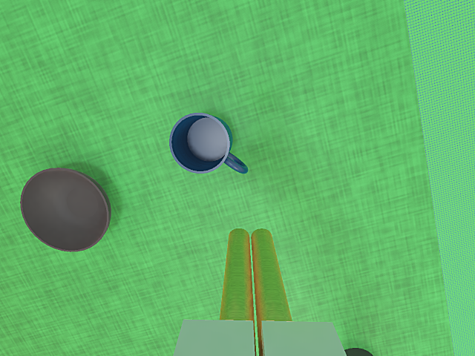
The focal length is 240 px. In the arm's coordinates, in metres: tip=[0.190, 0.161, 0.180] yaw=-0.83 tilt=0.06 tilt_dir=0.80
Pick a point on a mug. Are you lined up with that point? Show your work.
Mug: pixel (203, 144)
Spot straight below the gripper: (245, 167)
Error right in the picture ≈ -0.067 m
Error up in the picture ≈ 0.037 m
Picture right, in the arm's axes = (cos(yaw), sin(yaw)) = (cos(-0.83), sin(-0.83)) = (0.675, -0.738)
Picture up, in the arm's axes = (-sin(yaw), cos(yaw)) = (0.738, 0.675)
Move = error right × picture right + error up × picture up = -0.067 × (0.675, -0.738) + 0.037 × (0.738, 0.675) = (-0.018, 0.074) m
New position = tip + move = (0.190, 0.161) + (-0.018, 0.074) = (0.172, 0.235) m
Length of the move = √((-0.018)² + 0.074²) = 0.076 m
Lined up (within 0.02 m)? 0.076 ≥ 0.02, so no
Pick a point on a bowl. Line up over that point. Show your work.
Bowl: pixel (65, 209)
Spot straight below the gripper: (245, 167)
Error right in the picture ≈ -0.309 m
Error up in the picture ≈ -0.075 m
Picture right, in the arm's axes = (cos(yaw), sin(yaw)) = (cos(-0.83), sin(-0.83)) = (0.675, -0.738)
Picture up, in the arm's axes = (-sin(yaw), cos(yaw)) = (0.738, 0.675)
Move = error right × picture right + error up × picture up = -0.309 × (0.675, -0.738) + (-0.075) × (0.738, 0.675) = (-0.264, 0.177) m
New position = tip + move = (0.190, 0.161) + (-0.264, 0.177) = (-0.074, 0.338) m
Length of the move = √((-0.264)² + 0.177²) = 0.318 m
Lined up before the move (within 0.02 m)? 0.318 ≥ 0.02, so no
